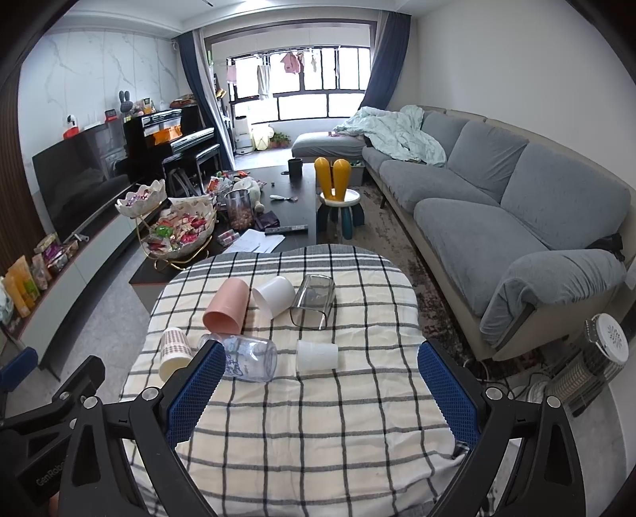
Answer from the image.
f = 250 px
Estimate the distance between the camera and point (295, 64).
=> about 2.68m
Looking at this photo, is point (346, 347) farther from the camera than point (272, 98)?
=> no
Which one is less deep in the scene, point (337, 324) or point (351, 131)?
=> point (337, 324)
Work out how far point (305, 391) is from the camera's viewpoint.
=> about 0.35m
If you stretched a string from point (272, 98) straight to point (337, 324), how long would it be?
=> about 4.71m
Is point (275, 94) more distant from the camera than 9m?
=> no
How far from point (351, 131) is point (305, 391)?
=> about 2.65m
